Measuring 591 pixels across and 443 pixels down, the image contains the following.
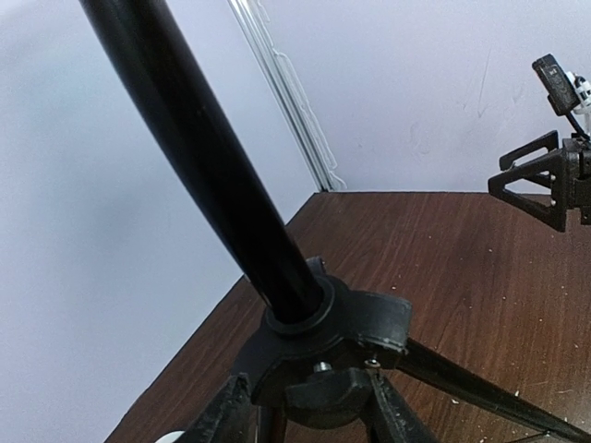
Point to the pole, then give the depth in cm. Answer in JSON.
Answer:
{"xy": [213, 157], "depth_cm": 7.0}

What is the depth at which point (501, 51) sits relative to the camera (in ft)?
1.240

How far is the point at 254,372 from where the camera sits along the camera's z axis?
95 millimetres

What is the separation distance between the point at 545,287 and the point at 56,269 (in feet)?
2.263

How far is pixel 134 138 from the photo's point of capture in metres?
0.451

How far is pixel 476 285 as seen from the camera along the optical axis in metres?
0.374

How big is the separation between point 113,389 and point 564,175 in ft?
2.183

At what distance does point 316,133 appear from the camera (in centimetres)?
72.5

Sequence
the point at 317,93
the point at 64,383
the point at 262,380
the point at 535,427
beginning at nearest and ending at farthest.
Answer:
the point at 262,380 → the point at 535,427 → the point at 64,383 → the point at 317,93

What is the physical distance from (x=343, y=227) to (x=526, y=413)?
1.689 ft

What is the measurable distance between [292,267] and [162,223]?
477 mm

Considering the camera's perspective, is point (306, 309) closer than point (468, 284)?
Yes

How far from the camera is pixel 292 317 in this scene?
9.6 cm

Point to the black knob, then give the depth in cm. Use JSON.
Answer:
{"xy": [337, 392], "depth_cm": 7.9}

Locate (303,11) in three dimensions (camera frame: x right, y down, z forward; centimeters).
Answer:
(-0.2, -44.0, 51.8)

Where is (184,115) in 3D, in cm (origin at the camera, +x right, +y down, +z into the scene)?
(-2.7, -2.6, 6.3)

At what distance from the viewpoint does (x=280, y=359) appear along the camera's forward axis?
0.300ft

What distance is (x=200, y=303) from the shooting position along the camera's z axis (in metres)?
0.559

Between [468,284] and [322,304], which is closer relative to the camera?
[322,304]
